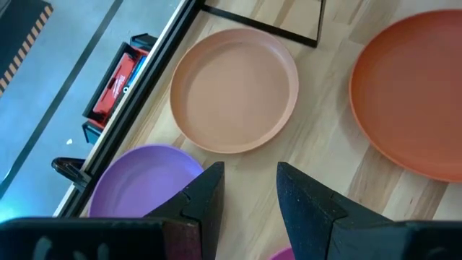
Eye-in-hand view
Operator: Find the gripper displacement, left-right and up-down in the camera view, that aligns it with the purple plate at 144,180.
1: right: 0.142 m and up: 0.130 m
2: left: 0.142 m and down: 0.130 m
3: right: 0.142 m and down: 0.130 m
4: left: 0.142 m and up: 0.130 m
Robot: 2: left: 0.142 m and down: 0.130 m
Operator: Along the gripper's pointing direction, how far is the fingertip plane from the purple plate at 144,180?
1: 0.791 m
2: 0.400 m
3: 0.202 m
Robot: 3: 0.202 m
